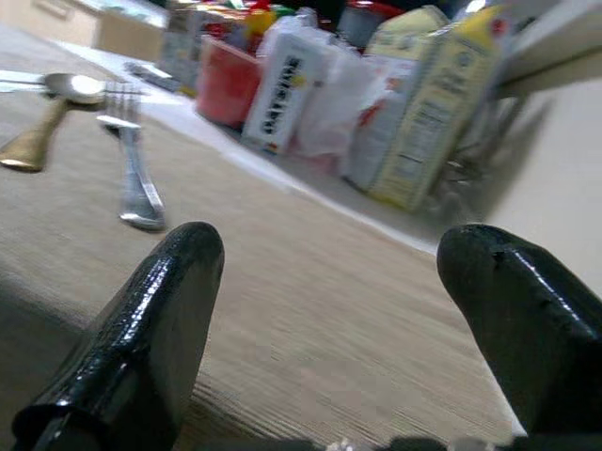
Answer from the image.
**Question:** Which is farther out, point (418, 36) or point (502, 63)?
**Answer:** Point (502, 63)

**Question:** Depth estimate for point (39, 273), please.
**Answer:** 0.119m

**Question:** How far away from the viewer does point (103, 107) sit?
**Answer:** 0.309m

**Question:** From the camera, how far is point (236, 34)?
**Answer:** 0.501m

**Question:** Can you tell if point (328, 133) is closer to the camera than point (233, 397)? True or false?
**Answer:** False

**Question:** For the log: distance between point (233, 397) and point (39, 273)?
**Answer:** 0.073m

